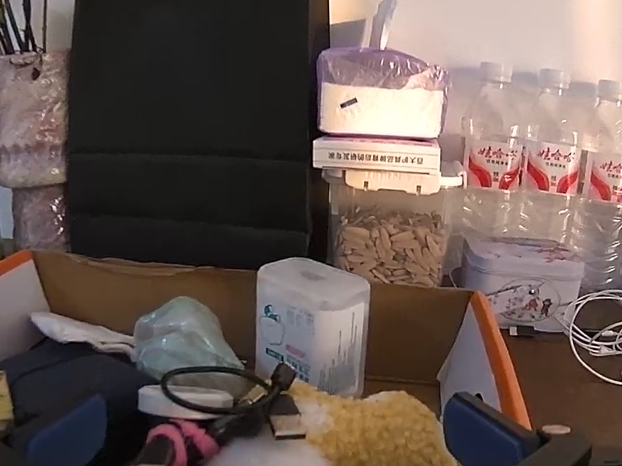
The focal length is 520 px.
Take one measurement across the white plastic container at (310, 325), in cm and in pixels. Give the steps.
Actual size ≈ 6.5 cm
Edge pixels: (256, 322), (366, 330)
Size in pixels = sqrt((366 - 256)^2 + (330 - 322)^2) = 110 px
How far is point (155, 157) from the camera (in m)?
0.48
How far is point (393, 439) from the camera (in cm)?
20.7
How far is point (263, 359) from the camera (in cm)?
31.2
